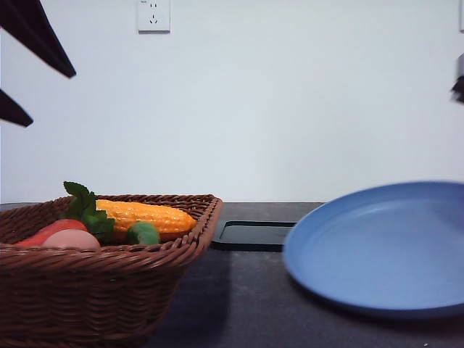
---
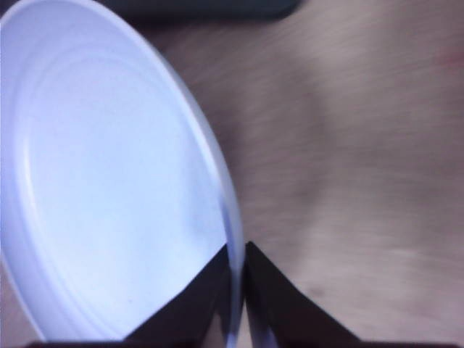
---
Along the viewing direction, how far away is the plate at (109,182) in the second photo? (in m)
0.177
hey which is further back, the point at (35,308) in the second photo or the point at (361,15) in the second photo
point at (35,308) in the second photo
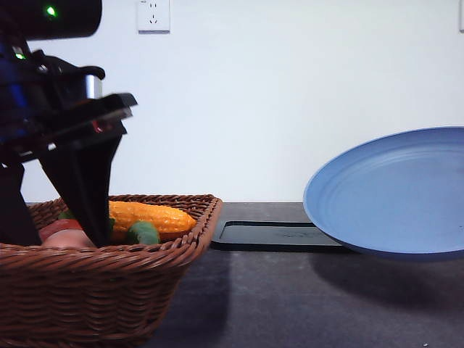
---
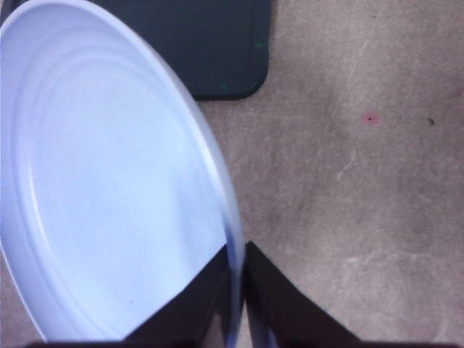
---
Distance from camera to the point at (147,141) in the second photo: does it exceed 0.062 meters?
Yes
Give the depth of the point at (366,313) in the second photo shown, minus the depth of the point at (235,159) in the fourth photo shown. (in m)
-0.073
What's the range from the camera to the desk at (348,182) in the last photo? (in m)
0.220
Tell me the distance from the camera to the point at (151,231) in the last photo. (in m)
0.159
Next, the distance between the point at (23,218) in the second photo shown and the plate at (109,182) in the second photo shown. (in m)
0.080
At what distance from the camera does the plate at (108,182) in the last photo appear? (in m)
0.170
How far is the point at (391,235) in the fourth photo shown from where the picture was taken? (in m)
0.207
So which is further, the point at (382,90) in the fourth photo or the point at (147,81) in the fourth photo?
point at (382,90) in the fourth photo
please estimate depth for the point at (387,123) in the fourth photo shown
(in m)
0.221
